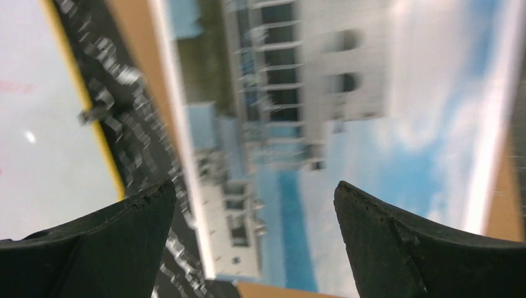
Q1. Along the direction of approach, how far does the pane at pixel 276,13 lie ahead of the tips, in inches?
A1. approx. 6.2 in

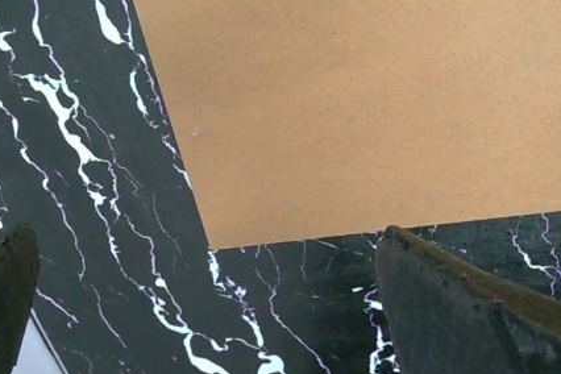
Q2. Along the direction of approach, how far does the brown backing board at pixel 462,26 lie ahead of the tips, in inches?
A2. approx. 5.2 in

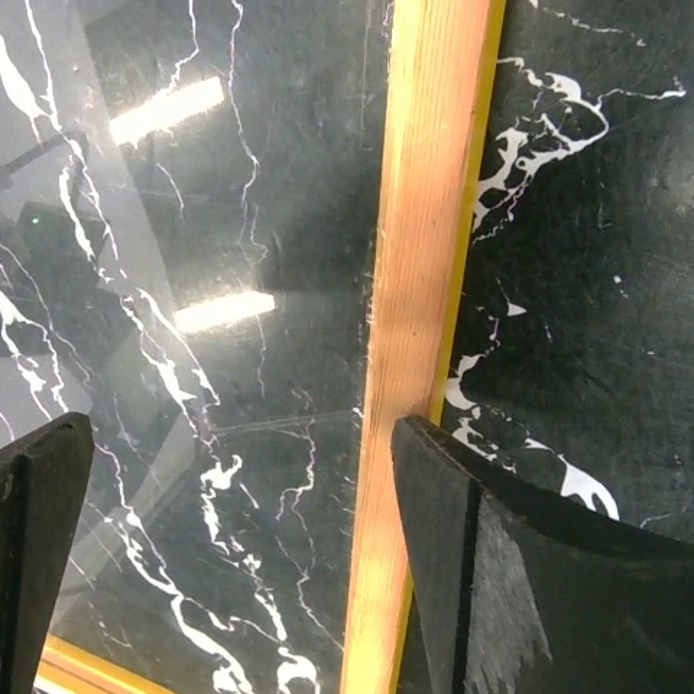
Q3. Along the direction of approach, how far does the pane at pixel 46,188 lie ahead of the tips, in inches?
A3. approx. 3.0 in

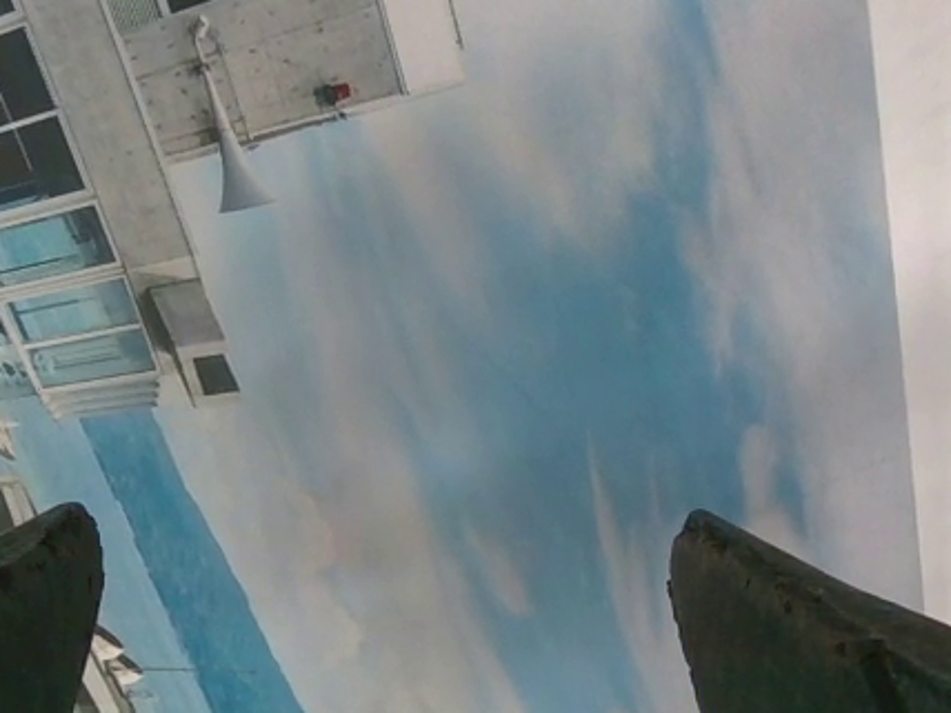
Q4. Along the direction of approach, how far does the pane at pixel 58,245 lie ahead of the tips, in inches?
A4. approx. 3.1 in

